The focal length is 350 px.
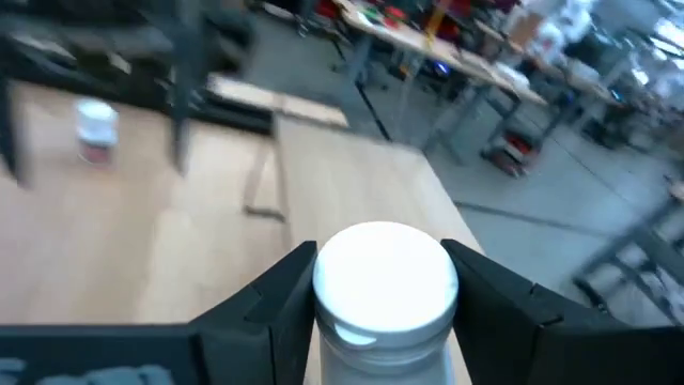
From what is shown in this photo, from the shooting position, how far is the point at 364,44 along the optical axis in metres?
2.561

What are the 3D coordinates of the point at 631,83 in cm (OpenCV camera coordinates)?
(370.1, -141.6, 440.5)

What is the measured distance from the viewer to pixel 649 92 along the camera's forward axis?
14.515 feet

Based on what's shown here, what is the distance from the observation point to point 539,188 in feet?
10.960

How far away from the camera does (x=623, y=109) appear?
15.752 ft

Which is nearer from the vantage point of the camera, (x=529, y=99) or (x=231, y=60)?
(x=231, y=60)

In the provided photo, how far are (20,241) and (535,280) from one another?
243.8 centimetres

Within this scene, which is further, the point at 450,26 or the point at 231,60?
the point at 450,26

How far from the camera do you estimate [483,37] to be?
343.0 centimetres

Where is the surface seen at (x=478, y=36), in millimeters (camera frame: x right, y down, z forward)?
(1383, -1615, 3532)

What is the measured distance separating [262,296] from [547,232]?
3.132 meters

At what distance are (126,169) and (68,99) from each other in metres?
0.160

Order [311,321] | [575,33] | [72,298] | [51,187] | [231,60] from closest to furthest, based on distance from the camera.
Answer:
1. [311,321]
2. [231,60]
3. [72,298]
4. [51,187]
5. [575,33]

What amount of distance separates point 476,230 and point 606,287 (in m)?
1.065

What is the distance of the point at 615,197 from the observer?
4.085 meters

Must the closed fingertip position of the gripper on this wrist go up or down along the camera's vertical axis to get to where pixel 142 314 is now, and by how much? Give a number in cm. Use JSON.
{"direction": "down", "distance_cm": 9.0}

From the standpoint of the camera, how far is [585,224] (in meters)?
3.137

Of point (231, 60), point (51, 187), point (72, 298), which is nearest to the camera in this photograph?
point (231, 60)

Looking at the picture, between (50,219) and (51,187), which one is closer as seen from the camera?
(50,219)

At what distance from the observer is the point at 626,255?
2495 mm

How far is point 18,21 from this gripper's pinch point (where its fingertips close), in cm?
21.7

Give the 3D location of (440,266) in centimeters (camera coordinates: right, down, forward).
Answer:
(2.5, 1.9, 9.0)

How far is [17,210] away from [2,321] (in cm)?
12.0

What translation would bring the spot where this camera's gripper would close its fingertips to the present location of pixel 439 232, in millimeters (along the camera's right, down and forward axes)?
(81, 18, 220)

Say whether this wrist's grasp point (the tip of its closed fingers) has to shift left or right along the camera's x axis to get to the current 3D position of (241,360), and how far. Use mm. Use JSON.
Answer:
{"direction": "left", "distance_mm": 25}

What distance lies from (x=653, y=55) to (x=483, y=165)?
3.037 m

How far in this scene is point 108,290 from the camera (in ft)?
1.022
